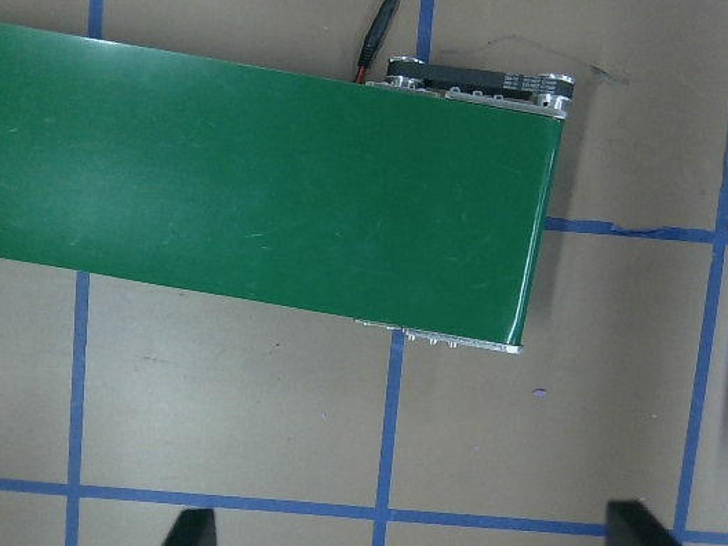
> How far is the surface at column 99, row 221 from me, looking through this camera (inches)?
about 16.5 inches
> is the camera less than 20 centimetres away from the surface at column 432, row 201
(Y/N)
N
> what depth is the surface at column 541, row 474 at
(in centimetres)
about 50.8 centimetres
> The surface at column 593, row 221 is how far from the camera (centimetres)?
about 48.9 centimetres
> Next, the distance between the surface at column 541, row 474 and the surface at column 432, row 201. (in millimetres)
about 247 millimetres
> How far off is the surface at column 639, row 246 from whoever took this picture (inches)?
about 19.3 inches
